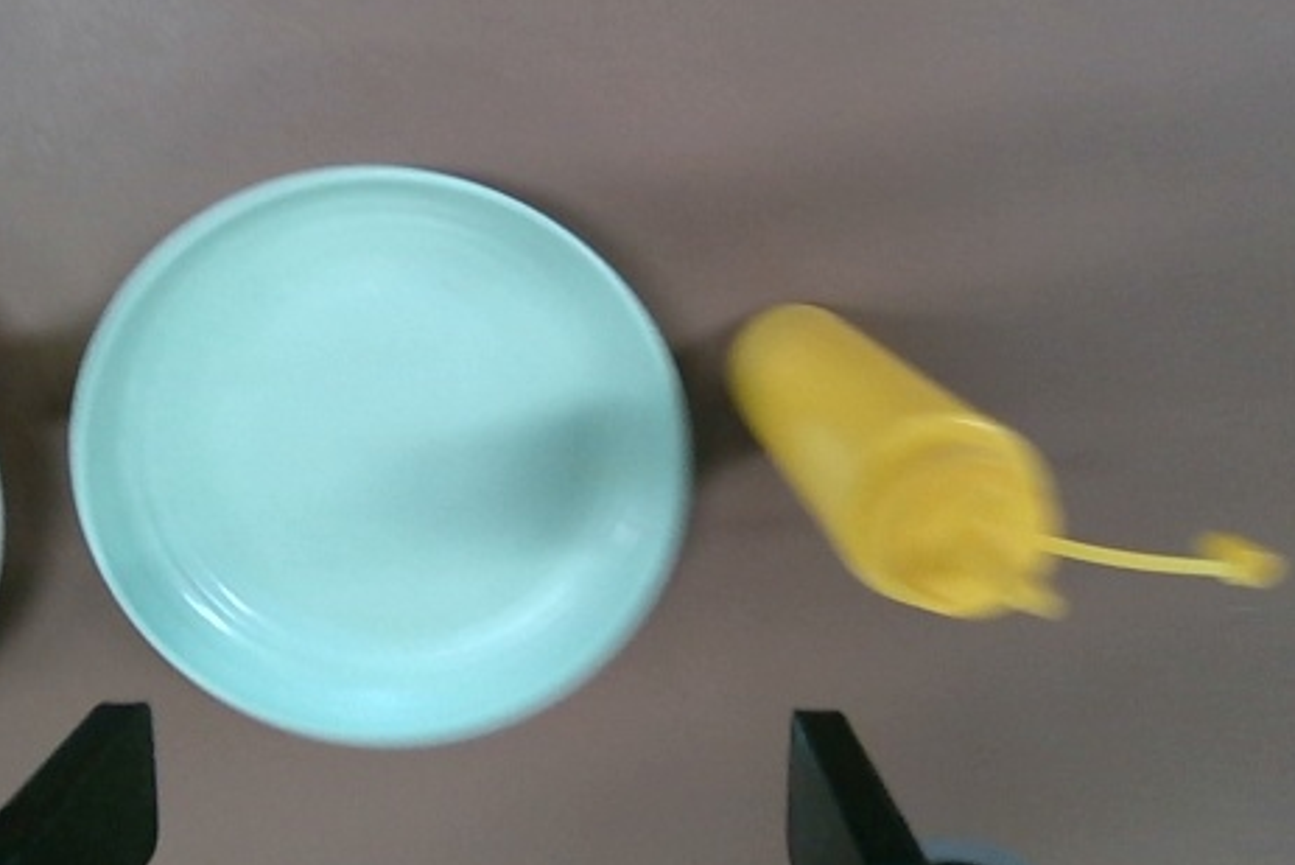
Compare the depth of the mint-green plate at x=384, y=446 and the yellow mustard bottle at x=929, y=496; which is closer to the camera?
yellow mustard bottle

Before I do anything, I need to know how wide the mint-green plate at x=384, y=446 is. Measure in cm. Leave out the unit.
19.9

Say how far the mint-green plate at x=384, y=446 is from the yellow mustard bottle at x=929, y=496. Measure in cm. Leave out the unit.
19.6

